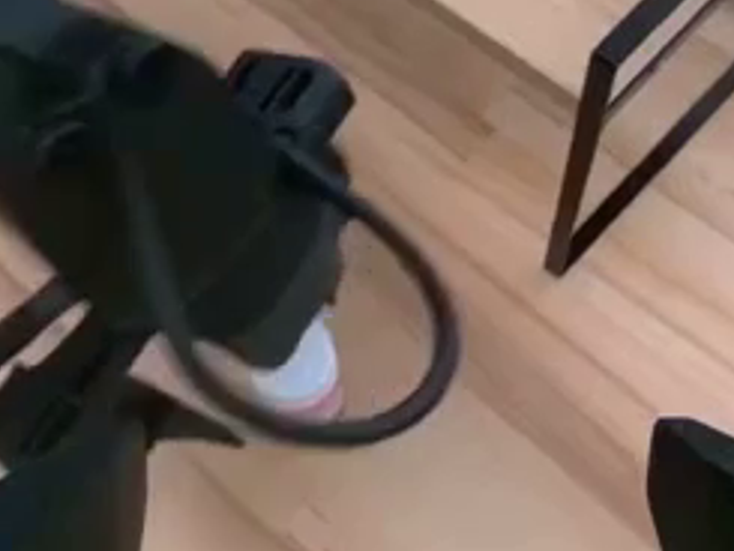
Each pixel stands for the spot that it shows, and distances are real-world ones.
For the log: distance between point (510, 474) and point (364, 34)?
Answer: Roughly 25.9 centimetres.
Given 40 centimetres, is point (40, 220) nearer the camera than that? Write 1 for yes and 0 for no.
Answer: 1
Say the depth of point (555, 76).
Answer: Close to 36.3 centimetres.
Estimate how far from the lens point (163, 268) is.
Answer: Its depth is about 23.3 centimetres.
Which sits closer to the camera, point (364, 34) or point (118, 145), in this frame?
Answer: Should be point (118, 145).
Pick the nearer of point (145, 405) and point (510, 474).
Answer: Should be point (145, 405).
In the actual world, point (555, 76) is how far from point (163, 268)?
Answer: Somewhere around 18.9 centimetres.
